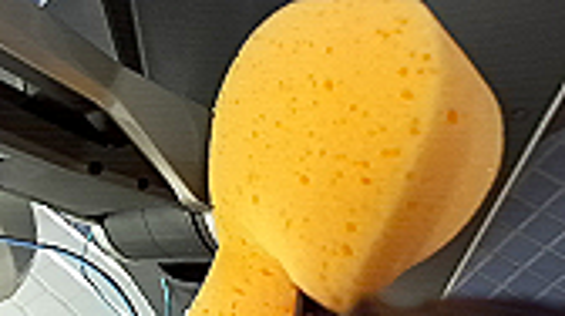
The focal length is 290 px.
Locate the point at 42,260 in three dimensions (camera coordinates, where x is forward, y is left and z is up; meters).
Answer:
(1.006, 0.802, -0.345)

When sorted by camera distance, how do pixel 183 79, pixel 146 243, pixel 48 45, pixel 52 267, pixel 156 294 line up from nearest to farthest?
pixel 48 45 < pixel 146 243 < pixel 183 79 < pixel 156 294 < pixel 52 267

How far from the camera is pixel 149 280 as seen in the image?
42.2 centimetres

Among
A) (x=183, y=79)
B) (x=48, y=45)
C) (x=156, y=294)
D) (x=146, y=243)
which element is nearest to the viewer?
(x=48, y=45)

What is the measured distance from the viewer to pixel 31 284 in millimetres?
940

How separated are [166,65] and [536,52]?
342mm

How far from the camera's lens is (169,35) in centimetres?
34.0

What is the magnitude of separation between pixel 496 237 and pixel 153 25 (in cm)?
63.4

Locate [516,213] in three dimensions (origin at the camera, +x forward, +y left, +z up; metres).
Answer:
(0.487, -0.404, -0.088)

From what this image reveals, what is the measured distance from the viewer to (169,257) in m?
0.27

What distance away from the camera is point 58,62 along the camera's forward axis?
15.3 cm

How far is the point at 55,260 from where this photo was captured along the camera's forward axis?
1.02 m

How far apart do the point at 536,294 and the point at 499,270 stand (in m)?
0.07

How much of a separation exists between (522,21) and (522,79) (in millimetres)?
36

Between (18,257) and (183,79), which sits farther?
(18,257)

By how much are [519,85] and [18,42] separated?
0.970ft

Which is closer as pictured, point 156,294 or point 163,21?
point 163,21

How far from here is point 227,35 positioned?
0.987 feet

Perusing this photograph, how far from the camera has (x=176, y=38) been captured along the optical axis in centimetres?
33.6

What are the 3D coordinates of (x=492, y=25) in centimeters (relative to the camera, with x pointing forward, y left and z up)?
(19.4, -14.5, 9.0)

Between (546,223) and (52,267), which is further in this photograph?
(52,267)

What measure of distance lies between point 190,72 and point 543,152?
1.713 ft

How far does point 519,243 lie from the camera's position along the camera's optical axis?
0.50 metres
